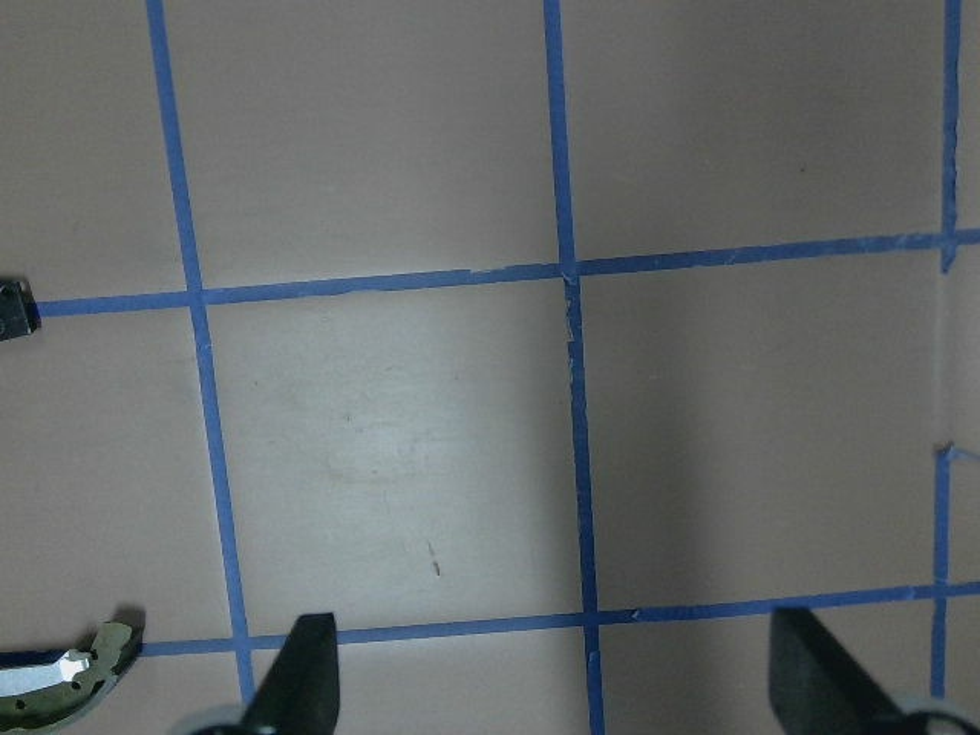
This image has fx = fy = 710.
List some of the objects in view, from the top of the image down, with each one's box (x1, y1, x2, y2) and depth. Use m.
1. small black box: [0, 280, 37, 341], 0.443 m
2. green metal curved tool: [0, 622, 142, 733], 0.468 m

